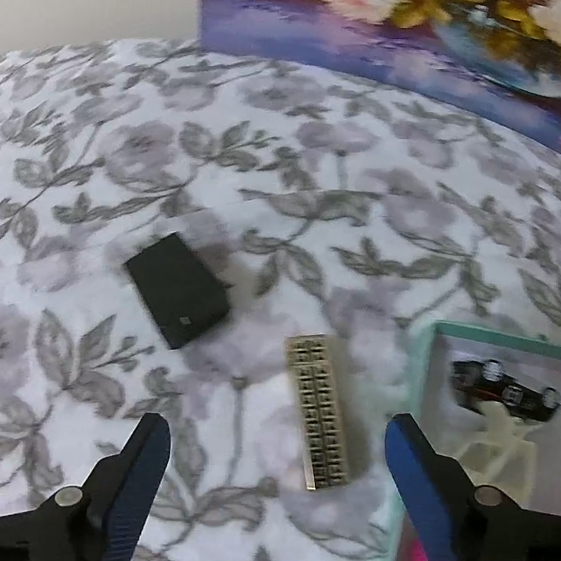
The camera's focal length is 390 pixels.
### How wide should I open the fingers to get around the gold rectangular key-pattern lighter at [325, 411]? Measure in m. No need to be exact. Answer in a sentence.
The true width of the gold rectangular key-pattern lighter at [325, 411] is 0.02 metres.

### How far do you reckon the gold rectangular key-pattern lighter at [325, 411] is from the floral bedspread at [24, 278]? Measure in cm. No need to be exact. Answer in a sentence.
The 3D distance between the gold rectangular key-pattern lighter at [325, 411] and the floral bedspread at [24, 278] comes to 21 centimetres.

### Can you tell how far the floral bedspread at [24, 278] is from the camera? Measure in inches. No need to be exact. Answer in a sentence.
From where the picture was taken, the floral bedspread at [24, 278] is about 9 inches away.

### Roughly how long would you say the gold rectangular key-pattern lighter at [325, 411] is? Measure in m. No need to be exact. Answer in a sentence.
The span of the gold rectangular key-pattern lighter at [325, 411] along its longest direction is 0.08 metres.

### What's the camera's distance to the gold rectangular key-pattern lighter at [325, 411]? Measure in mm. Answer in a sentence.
The estimated depth of the gold rectangular key-pattern lighter at [325, 411] from the camera is 192 millimetres.

